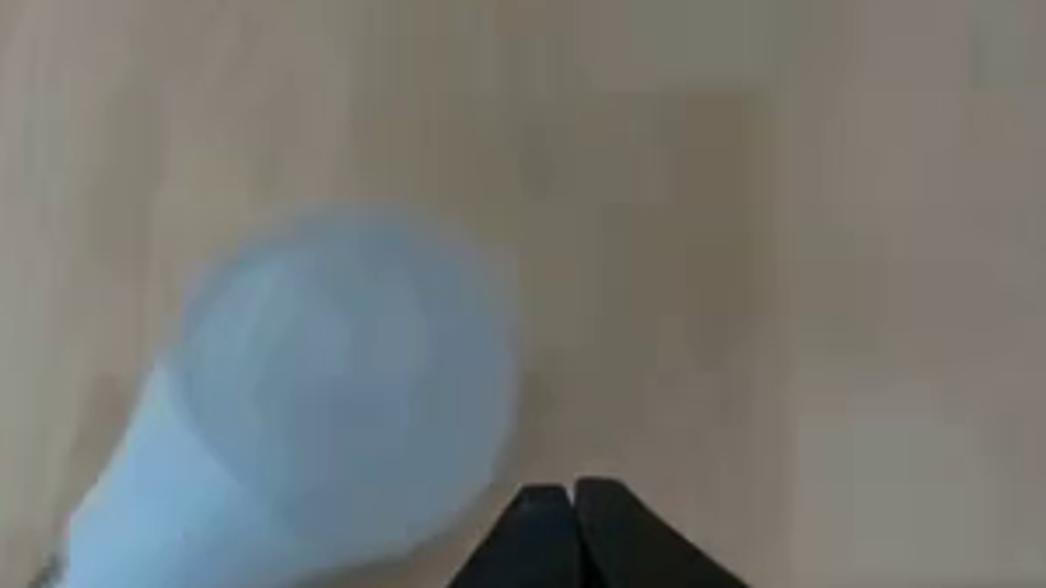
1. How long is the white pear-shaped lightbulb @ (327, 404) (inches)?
3.5
